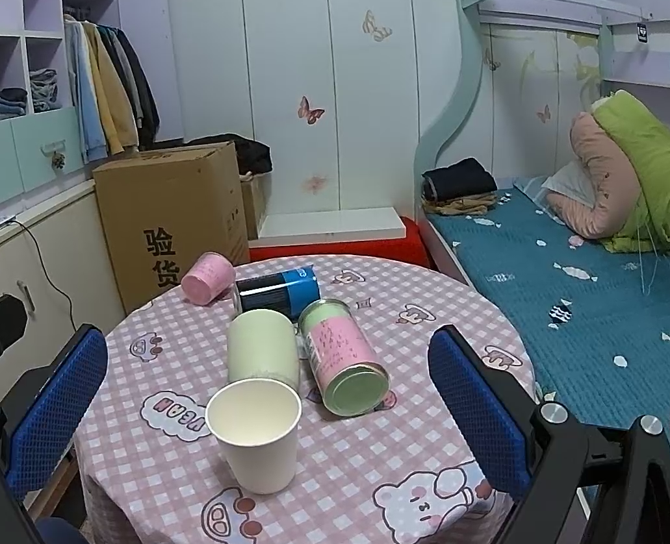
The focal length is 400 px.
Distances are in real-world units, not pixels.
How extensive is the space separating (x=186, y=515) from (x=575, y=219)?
1.657 metres

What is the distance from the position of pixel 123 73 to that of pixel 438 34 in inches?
57.38

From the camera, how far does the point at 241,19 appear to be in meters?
1.551

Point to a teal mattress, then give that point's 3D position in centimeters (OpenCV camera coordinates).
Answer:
(590, 288), at (80.9, 8.1, 108.0)

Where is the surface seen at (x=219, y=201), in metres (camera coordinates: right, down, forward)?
(-0.368, -0.225, 1.238)

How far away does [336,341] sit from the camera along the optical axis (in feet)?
1.334

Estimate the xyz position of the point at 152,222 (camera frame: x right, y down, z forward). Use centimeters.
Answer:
(-60.1, -15.4, 122.5)

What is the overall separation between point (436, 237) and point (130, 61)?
153.0cm

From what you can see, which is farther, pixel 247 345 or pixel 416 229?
pixel 416 229

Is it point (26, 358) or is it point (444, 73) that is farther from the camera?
point (444, 73)

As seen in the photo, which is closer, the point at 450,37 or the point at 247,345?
the point at 247,345

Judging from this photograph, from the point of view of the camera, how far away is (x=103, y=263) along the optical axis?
1.255 metres

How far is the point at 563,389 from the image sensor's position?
0.745m

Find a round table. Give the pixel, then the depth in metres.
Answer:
[395,444], 0.359 metres

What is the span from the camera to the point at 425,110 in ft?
5.878

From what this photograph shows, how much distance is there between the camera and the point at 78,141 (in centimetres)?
119.6

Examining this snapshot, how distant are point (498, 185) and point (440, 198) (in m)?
0.490

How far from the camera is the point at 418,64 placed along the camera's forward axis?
5.555 feet

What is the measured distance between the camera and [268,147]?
1751 millimetres
